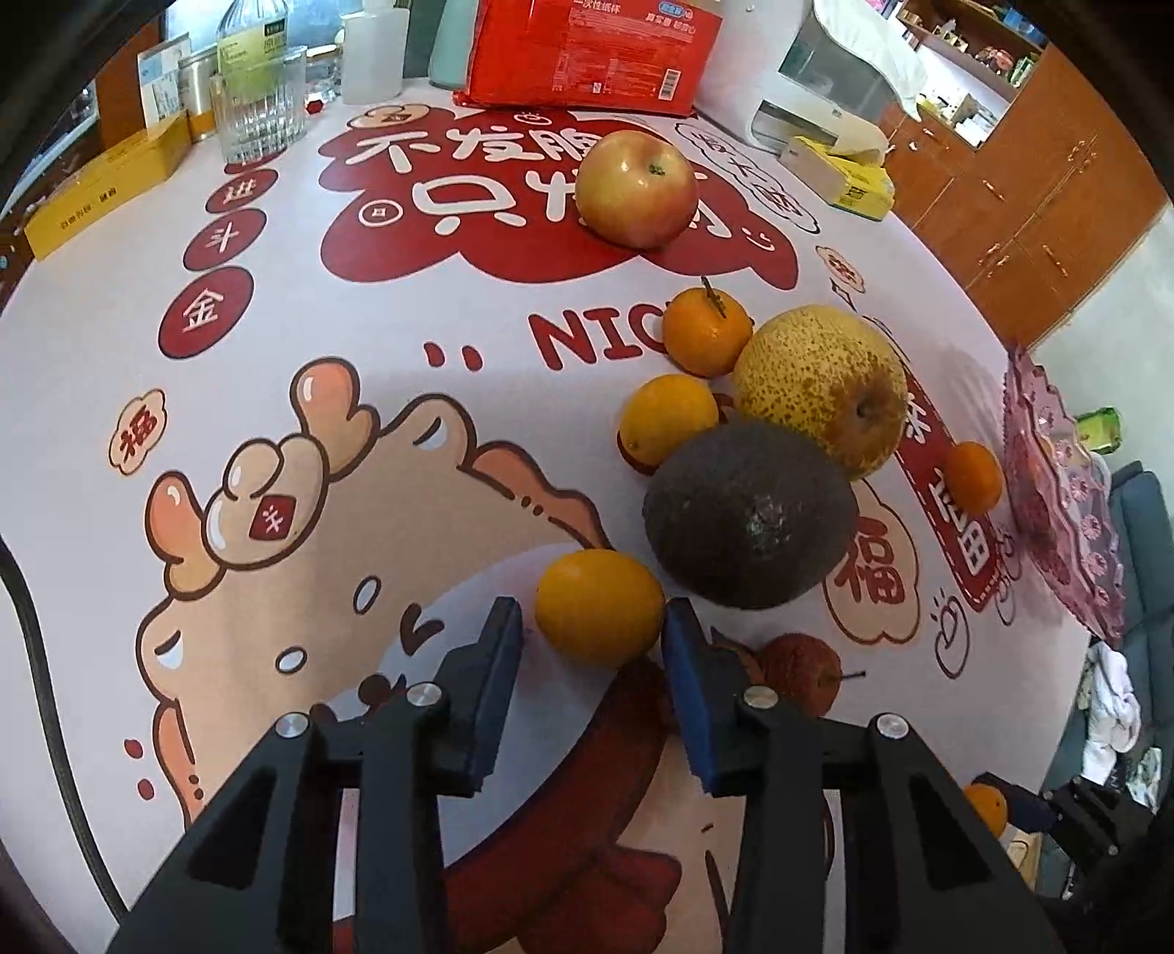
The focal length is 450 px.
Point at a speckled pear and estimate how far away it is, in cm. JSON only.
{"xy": [821, 388], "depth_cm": 12.7}
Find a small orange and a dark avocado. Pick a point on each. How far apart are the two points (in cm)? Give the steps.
Small orange: pixel (599, 607), depth: about 10.6 cm
Dark avocado: pixel (748, 515), depth: about 10.7 cm
Offset across the image: about 4.3 cm
Depth offset = 10.7 - 10.6 = 0.1 cm
Total distance = sqrt(offset across the image^2 + depth offset^2) = sqrt(4.3^2 + 0.1^2) = 4.3 cm
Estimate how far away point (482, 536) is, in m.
0.14
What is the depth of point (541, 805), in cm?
10.7
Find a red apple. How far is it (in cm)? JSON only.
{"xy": [636, 187], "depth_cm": 18.0}
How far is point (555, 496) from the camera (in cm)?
14.7
